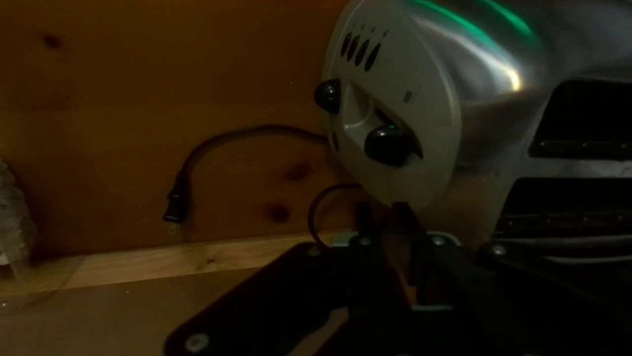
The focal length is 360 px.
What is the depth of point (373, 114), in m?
0.214
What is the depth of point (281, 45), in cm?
29.5
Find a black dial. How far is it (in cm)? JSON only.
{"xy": [329, 96], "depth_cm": 24.8}
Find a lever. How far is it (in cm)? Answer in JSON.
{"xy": [389, 145], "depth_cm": 17.9}
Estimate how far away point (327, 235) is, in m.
0.406
